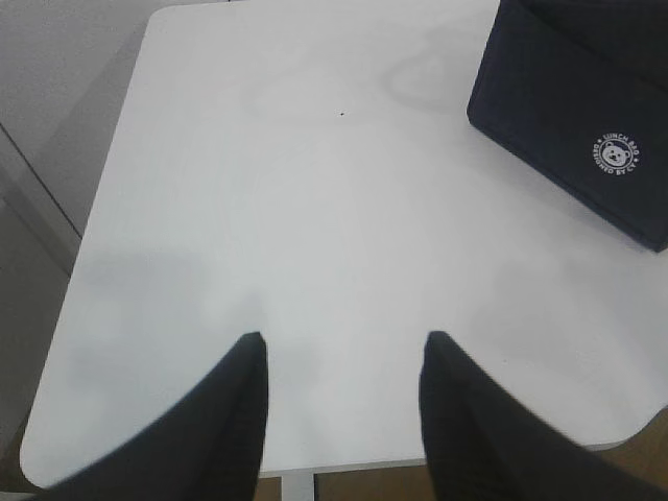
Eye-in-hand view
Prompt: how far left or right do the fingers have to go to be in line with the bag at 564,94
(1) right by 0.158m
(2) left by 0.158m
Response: 1

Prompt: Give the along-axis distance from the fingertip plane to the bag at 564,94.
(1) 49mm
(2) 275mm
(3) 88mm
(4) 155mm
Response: 2

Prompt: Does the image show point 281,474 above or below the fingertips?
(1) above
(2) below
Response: 2

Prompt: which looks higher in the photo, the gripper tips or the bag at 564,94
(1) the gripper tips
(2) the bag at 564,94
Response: 2

